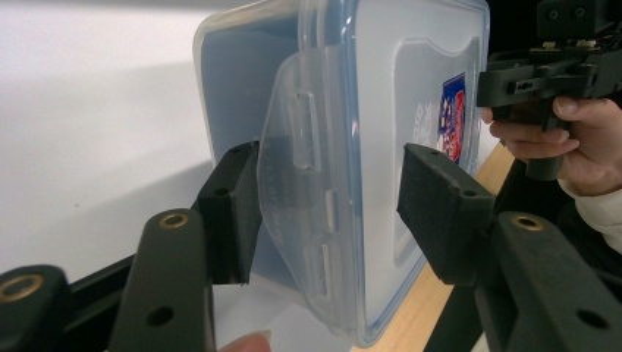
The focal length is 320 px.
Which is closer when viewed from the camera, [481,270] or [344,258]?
[481,270]

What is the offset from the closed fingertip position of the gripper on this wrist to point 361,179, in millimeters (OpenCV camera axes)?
(6, -5, -10)

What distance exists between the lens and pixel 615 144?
0.26 metres

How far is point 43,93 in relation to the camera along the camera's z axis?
0.15 m

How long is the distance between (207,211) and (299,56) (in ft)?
0.17

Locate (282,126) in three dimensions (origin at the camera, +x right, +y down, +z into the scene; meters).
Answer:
(-0.009, -0.016, 0.103)

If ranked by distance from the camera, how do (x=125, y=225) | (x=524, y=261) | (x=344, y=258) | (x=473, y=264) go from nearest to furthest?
(x=524, y=261) < (x=473, y=264) < (x=344, y=258) < (x=125, y=225)

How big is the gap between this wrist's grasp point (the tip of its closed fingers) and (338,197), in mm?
13

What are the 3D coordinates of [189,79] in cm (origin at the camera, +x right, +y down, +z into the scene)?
(-7.6, -6.0, 20.1)

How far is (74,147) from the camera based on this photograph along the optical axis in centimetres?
14.1

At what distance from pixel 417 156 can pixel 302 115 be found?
3.9cm

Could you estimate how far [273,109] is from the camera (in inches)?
4.06

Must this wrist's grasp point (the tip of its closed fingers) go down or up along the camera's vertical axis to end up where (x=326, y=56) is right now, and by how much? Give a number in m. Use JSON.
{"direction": "up", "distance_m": 0.040}

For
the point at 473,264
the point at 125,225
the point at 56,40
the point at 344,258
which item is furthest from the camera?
the point at 56,40

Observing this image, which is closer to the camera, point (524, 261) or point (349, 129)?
point (524, 261)

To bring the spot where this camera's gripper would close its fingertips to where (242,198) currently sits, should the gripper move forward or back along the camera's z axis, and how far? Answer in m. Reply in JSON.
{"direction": "back", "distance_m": 0.026}

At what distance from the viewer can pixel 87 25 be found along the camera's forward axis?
0.584 ft

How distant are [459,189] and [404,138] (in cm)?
7.0

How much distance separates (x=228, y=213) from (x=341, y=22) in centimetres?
5.8

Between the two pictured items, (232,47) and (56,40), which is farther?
(56,40)

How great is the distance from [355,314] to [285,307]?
53 millimetres

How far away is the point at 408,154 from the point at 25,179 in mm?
148

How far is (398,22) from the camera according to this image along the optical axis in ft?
0.38

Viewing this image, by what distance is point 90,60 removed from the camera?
168 millimetres

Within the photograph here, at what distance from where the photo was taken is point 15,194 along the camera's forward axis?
0.395ft

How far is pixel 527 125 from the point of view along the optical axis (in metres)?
0.27

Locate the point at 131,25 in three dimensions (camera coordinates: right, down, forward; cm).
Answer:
(-11.1, -9.3, 19.6)
